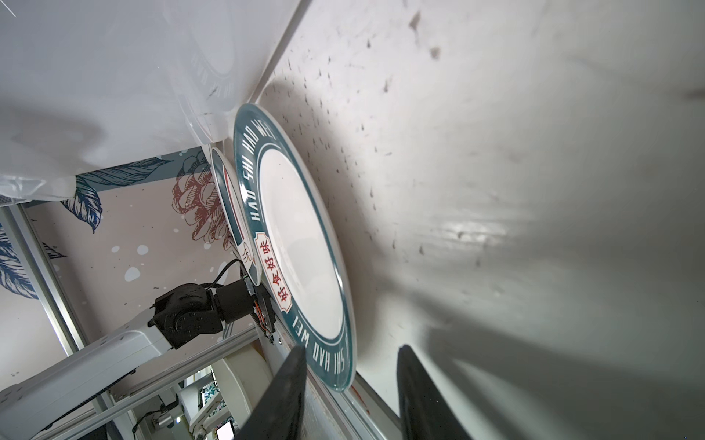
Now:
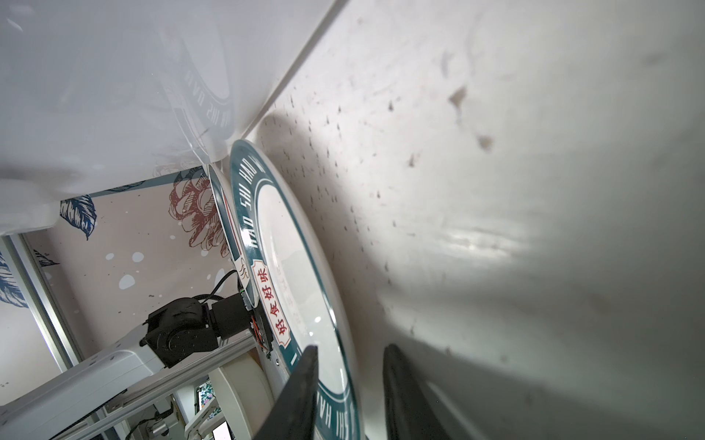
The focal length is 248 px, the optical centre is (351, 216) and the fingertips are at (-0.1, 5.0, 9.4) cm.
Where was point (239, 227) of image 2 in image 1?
[241, 203]
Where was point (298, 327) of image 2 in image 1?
[299, 294]
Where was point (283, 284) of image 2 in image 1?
[285, 256]
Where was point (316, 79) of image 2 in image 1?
[309, 37]
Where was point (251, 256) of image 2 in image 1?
[254, 230]
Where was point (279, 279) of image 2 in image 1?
[281, 250]
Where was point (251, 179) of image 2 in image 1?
[253, 148]
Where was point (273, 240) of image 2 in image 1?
[274, 208]
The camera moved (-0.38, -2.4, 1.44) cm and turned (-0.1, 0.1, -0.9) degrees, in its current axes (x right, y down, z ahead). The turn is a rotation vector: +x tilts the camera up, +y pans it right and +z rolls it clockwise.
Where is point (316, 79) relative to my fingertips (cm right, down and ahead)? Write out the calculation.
Same point in image 1: (309, 37)
Lens distortion: small, but non-square pixels can throw off triangulation
Depth ≈ 8.3 cm
Right of the camera ≈ -1.2 cm
Down from the camera ≈ -4.3 cm
From the fingertips = (right, down, depth) − fingertips = (-1.2, -4.3, 8.3) − (-0.1, 5.0, 9.4) = (-1.1, -9.3, -1.1) cm
Between the fingers? no
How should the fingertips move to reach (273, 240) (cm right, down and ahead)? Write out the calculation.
Same point in image 1: (274, 208)
Lens distortion: small
With the camera's turn undone = (274, 208) rotated by (0.1, -0.1, 0.9) degrees = (274, 206)
Parallax in y = 206 − 240 = -34 px
Pixels from centre = 206 − 216 = -10 px
Depth = (focal length × move down − pixels from centre × move ahead) ÷ parallax = (248 × (-2.4) − (-10) × 1.44) ÷ (-34) = (-595.2 − (-14.4)) ÷ (-34) = -580.8 ÷ (-34) = 17.1 cm
Right of the camera = (x − centre x) × depth ÷ focal length = (273 − 351) × 17.1 ÷ 248 = -5.4 cm
Down from the camera = (y − centre y) × depth ÷ focal length = (240 − 216) × 17.1 ÷ 248 = 1.7 cm
From the fingertips = (right, down, depth) − fingertips = (-5.4, 1.7, 17.1) − (-0.1, 5.0, 9.4) = (-5.3, -3.3, 7.7) cm
Between the fingers? no
